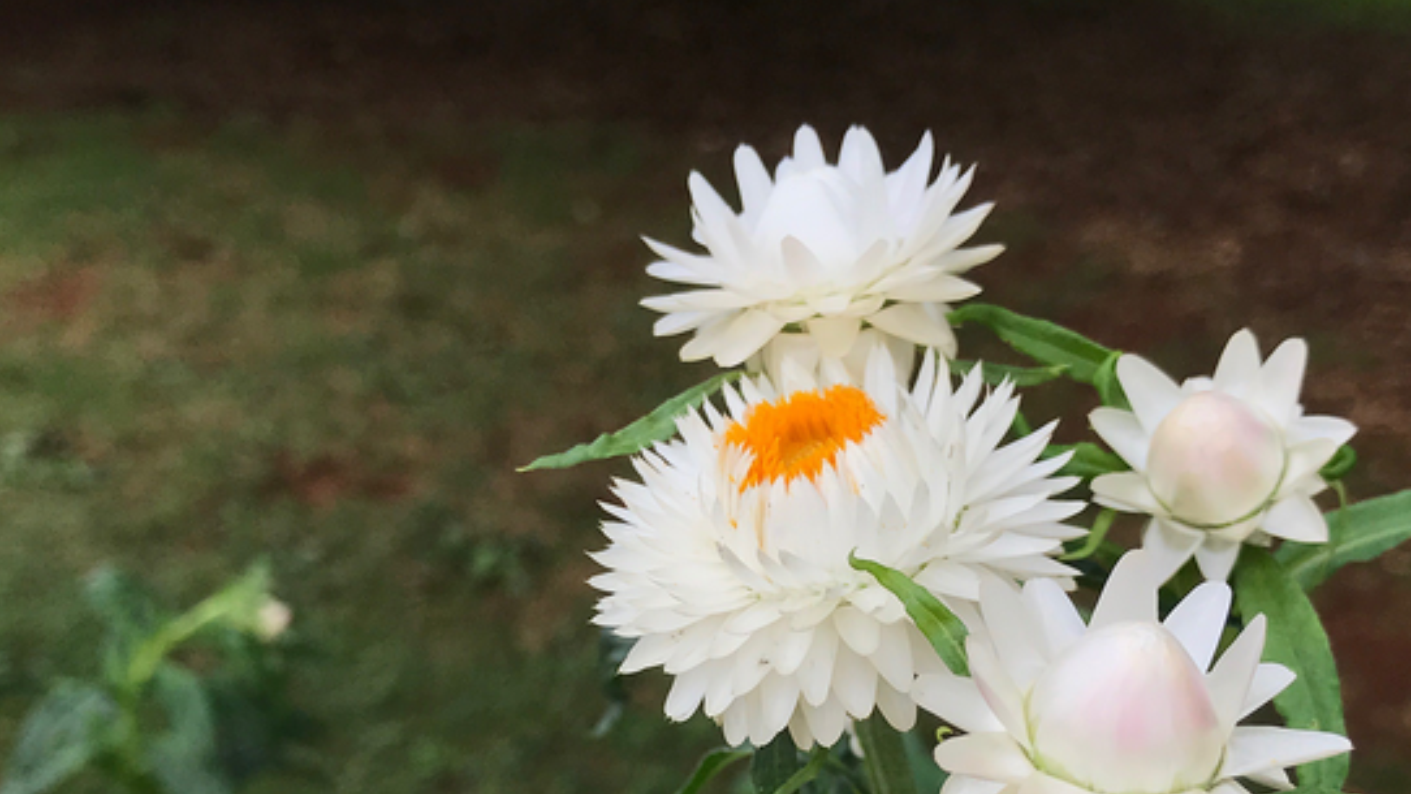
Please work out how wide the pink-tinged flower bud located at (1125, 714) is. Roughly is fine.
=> 2 centimeters
